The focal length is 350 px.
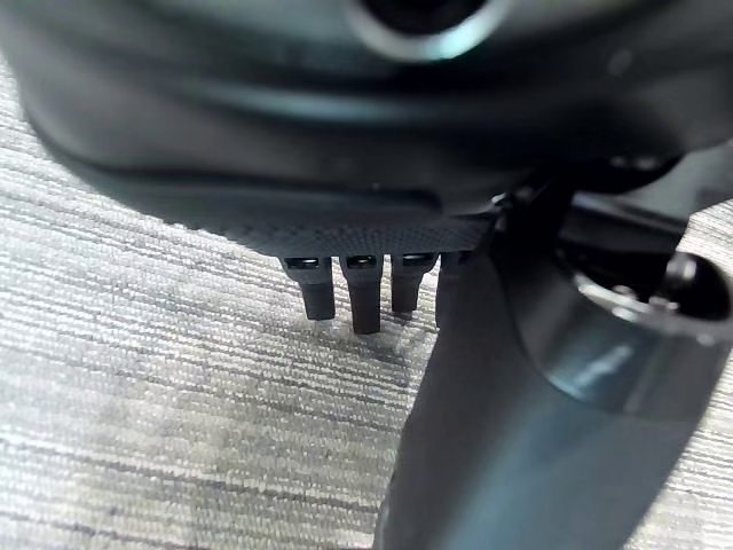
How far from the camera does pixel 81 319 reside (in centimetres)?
16.9

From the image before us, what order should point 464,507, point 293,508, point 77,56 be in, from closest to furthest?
point 77,56 → point 464,507 → point 293,508

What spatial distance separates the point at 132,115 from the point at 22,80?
0.01 metres

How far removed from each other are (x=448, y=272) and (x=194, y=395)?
0.447 ft

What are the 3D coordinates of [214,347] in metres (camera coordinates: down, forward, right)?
(0.030, 0.181, -0.087)

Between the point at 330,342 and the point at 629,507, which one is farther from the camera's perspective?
the point at 330,342

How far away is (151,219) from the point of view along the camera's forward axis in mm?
202

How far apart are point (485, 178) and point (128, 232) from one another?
211 millimetres

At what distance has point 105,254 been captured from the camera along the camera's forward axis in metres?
0.19

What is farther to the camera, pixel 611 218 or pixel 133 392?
pixel 133 392

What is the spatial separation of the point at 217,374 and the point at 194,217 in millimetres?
134

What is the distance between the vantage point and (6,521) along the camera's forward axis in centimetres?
13.1

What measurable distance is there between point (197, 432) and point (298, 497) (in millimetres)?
56

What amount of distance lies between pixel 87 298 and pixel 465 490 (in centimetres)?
19.9

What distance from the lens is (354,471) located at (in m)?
0.17

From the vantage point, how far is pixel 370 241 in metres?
0.08

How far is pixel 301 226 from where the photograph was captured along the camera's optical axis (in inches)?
2.84

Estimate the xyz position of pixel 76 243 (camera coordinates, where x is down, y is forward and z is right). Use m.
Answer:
(-0.025, 0.184, -0.162)

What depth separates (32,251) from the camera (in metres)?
0.18

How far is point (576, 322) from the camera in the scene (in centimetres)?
4.6

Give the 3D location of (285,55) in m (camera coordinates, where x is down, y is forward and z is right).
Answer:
(-0.026, 0.039, -0.011)

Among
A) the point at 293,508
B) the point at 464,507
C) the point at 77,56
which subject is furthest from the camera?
the point at 293,508
